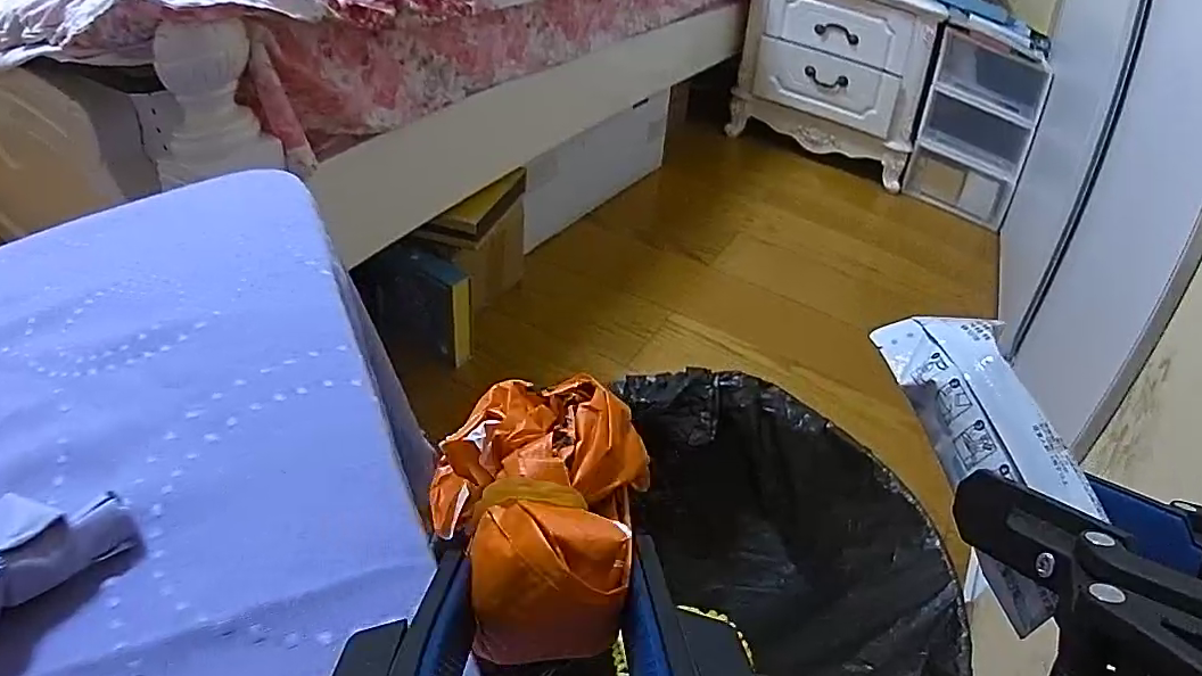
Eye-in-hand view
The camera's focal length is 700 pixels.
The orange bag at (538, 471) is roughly 3 cm across.
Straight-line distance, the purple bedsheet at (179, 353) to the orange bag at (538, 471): 16 cm.
